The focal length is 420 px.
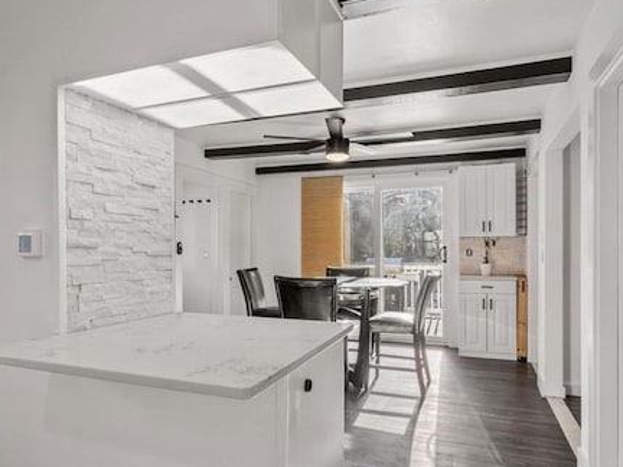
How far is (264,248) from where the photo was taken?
6.29 meters

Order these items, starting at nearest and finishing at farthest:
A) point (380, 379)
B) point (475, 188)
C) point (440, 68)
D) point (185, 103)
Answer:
1. point (185, 103)
2. point (440, 68)
3. point (380, 379)
4. point (475, 188)

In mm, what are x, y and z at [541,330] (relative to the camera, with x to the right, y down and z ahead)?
(2009, 854, 3669)

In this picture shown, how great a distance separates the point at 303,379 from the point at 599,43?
197 cm

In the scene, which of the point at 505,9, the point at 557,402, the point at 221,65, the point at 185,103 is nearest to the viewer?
the point at 221,65

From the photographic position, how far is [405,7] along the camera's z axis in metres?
2.01

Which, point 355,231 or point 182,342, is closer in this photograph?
point 182,342

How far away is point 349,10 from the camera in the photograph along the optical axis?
6.18 ft

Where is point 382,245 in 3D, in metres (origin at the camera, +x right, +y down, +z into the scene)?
(0.99, 0.17, 5.86)

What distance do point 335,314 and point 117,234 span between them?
187cm

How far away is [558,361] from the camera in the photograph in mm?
3476

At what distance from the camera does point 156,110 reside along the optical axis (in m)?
1.88

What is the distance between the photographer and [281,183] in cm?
619

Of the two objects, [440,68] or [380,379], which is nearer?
[440,68]

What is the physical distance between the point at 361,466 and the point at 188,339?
1502mm

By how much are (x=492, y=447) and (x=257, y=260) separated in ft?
14.0

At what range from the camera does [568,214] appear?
147 inches

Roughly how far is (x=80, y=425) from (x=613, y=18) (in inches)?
104

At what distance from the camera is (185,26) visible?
54.8 inches

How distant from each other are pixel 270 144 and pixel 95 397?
3452 mm

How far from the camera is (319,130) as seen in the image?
14.9 feet

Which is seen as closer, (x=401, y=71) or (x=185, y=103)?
(x=185, y=103)

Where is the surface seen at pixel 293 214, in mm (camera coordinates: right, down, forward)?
(-264, -278, 6140)
